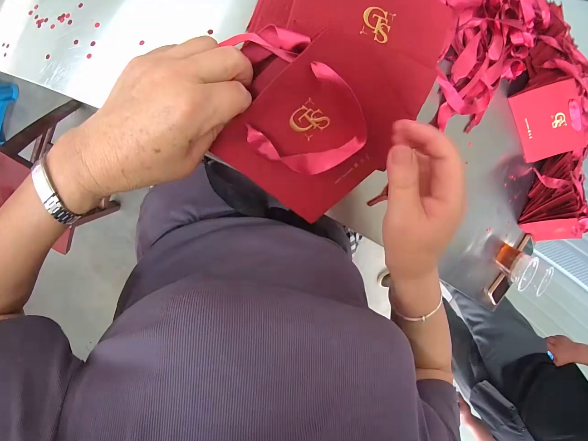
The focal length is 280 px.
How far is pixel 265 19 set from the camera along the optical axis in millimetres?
170

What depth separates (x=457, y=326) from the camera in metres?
1.063

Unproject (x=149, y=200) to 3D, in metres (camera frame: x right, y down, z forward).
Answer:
(-0.188, -0.028, 0.329)

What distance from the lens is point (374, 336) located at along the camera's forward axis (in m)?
0.204

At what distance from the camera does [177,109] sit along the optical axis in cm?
13.1

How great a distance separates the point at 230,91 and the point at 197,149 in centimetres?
4.5

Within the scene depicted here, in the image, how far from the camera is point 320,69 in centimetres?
17.2

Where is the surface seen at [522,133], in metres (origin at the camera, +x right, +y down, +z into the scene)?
(0.385, -0.149, 0.331)

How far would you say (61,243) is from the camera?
0.450 metres

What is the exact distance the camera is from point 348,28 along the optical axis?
0.179 m

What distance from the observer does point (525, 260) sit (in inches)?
14.80

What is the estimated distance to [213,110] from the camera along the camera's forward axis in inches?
5.56

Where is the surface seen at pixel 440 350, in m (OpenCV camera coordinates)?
(0.168, 0.143, 0.258)
